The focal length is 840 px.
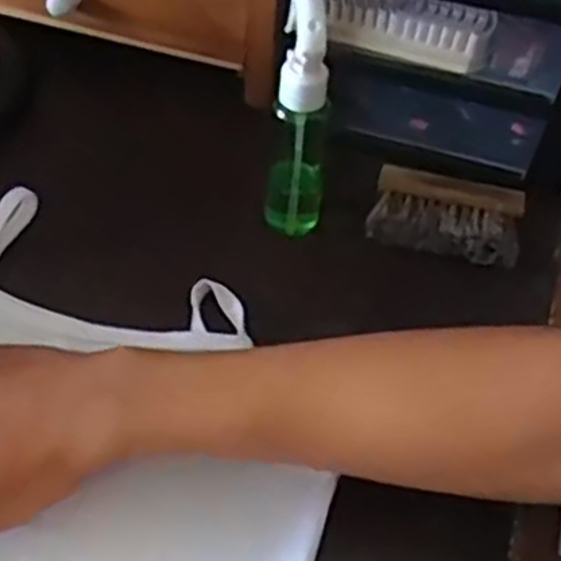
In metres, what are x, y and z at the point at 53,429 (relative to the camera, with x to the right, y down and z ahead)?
(-0.108, 0.071, 0.391)

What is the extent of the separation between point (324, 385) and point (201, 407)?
60 millimetres

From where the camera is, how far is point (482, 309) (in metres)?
0.559

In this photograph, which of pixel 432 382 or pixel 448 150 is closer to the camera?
pixel 432 382

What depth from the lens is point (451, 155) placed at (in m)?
0.599

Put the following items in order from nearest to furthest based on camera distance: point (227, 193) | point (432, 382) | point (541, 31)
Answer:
1. point (432, 382)
2. point (541, 31)
3. point (227, 193)

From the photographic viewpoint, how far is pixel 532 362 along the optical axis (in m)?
0.371

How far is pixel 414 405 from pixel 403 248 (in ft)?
0.604

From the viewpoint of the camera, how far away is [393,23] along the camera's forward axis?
21.56 inches

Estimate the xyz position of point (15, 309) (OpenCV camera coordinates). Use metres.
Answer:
(-0.162, 0.018, 0.502)

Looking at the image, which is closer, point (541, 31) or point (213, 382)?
point (213, 382)

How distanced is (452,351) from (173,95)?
1.032 feet

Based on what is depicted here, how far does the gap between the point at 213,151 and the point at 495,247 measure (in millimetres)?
194

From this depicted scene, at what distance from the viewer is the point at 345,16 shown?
555 mm

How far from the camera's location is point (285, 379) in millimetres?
398

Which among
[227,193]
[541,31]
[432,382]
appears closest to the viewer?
[432,382]

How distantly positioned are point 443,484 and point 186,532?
12.9cm

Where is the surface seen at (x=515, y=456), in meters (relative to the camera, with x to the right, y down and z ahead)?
(0.105, 0.079, 0.384)

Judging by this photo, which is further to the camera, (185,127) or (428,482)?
(185,127)

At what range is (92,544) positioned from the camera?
41.6cm

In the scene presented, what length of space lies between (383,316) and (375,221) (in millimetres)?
72

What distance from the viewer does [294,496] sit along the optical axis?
421mm

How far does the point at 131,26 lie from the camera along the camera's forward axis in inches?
24.15
